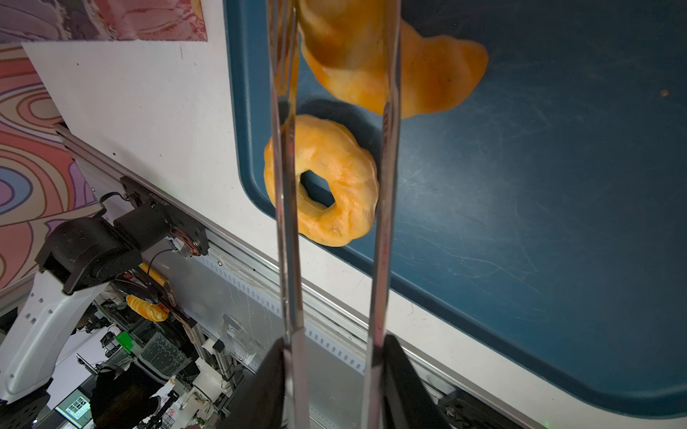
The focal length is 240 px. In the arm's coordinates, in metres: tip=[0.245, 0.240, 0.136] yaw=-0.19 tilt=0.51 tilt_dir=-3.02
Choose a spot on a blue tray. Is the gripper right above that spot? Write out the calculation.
Blue tray: pixel (521, 222)
Going straight down, the gripper lands at: (333, 351)
Offset right in the image ≈ 0.069 m
Offset up in the image ≈ 0.005 m
Image right, in the arm's axes = (cos(yaw), sin(yaw)) = (cos(-0.19), sin(-0.19)) = (0.982, -0.189)
Image up, in the arm's axes = (-sin(yaw), cos(yaw)) = (0.189, 0.982)
Move = offset right * image right + offset up * image up = 0.069 * (0.982, -0.189) + 0.005 * (0.189, 0.982) = (0.069, -0.008) m
New position = tip + move = (0.245, 0.240) + (0.069, -0.008) = (0.314, 0.232) m
Length of the move = sqrt(0.069^2 + (-0.008)^2) = 0.069 m
Lined up (within 0.02 m)? 0.069 >= 0.02, so no
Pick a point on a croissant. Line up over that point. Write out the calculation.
Croissant: pixel (427, 74)
Going straight down, the gripper lands at: (333, 351)
Offset right in the image ≈ 0.000 m
Offset up in the image ≈ 0.083 m
Image right, in the arm's axes = (cos(yaw), sin(yaw)) = (cos(-0.19), sin(-0.19)) = (0.982, -0.189)
Image up, in the arm's axes = (-sin(yaw), cos(yaw)) = (0.189, 0.982)
Move = offset right * image right + offset up * image up = 0.000 * (0.982, -0.189) + 0.083 * (0.189, 0.982) = (0.016, 0.082) m
New position = tip + move = (0.245, 0.240) + (0.016, 0.082) = (0.261, 0.322) m
Length of the move = sqrt(0.016^2 + 0.082^2) = 0.084 m
Lined up to begin with (within 0.02 m)? 0.084 >= 0.02, so no
